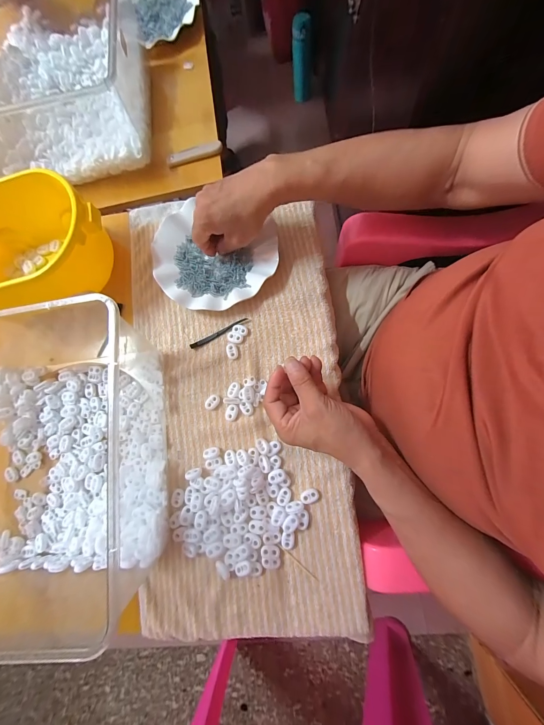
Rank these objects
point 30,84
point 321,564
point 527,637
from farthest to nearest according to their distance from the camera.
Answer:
point 30,84
point 321,564
point 527,637

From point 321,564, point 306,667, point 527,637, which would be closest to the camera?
point 527,637

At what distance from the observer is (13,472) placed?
1.332 feet

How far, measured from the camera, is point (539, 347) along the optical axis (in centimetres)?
21.3

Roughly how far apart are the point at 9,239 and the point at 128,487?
1.446 feet

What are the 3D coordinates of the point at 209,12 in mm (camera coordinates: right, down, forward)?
(-232, -1297, 1058)

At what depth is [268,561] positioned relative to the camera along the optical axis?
0.339 m

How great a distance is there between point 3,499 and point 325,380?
47.6 cm

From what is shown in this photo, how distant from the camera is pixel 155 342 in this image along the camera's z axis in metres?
0.420

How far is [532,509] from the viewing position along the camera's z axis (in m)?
0.211

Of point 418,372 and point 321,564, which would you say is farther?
point 321,564

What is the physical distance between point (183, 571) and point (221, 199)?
1.512 feet

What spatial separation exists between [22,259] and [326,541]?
0.617m

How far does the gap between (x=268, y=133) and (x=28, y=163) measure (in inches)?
37.55

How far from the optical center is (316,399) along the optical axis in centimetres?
28.7

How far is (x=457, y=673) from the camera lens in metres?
0.686

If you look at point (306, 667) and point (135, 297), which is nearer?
point (135, 297)

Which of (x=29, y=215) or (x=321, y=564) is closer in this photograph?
(x=321, y=564)

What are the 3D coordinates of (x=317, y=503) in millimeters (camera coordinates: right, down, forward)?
(55, 173, 348)

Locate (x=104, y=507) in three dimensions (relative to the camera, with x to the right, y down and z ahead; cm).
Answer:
(-21.2, 18.4, 36.1)

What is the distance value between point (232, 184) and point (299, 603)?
499 mm

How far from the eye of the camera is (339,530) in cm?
34.0

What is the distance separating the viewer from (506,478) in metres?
0.227
